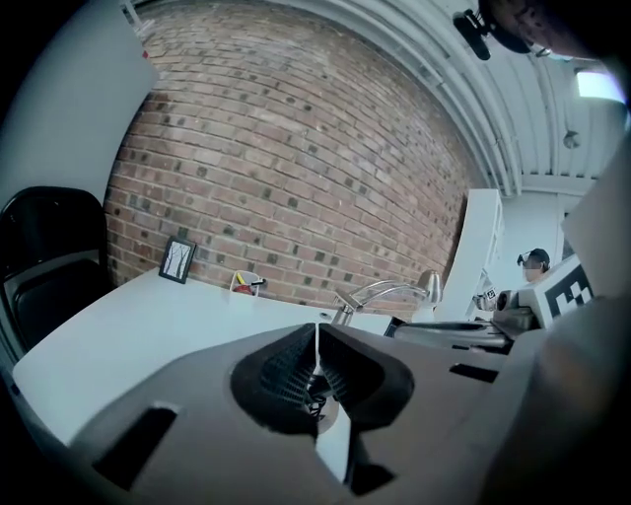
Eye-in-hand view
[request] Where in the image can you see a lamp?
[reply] <379, 294>
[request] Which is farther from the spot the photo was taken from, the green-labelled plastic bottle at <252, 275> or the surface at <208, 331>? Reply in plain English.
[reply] I don't see a green-labelled plastic bottle.
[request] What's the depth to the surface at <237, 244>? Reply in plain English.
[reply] I'd estimate 0.515m.
